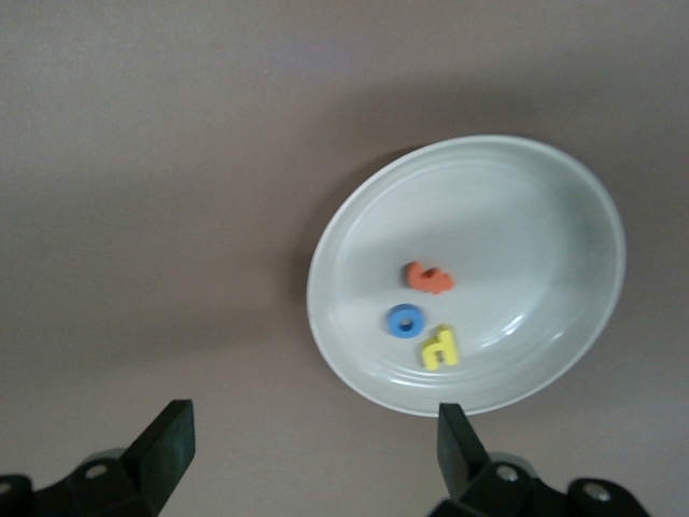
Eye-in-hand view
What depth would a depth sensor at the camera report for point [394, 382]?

About 30.0 cm.

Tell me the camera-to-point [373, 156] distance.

About 24.8 cm.

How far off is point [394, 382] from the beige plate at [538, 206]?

About 15.4 cm.

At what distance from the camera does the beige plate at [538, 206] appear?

About 25.8 cm.

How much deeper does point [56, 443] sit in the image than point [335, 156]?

About 8.6 cm.

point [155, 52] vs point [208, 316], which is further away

Point [208, 316].

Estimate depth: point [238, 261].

About 27.3 cm.

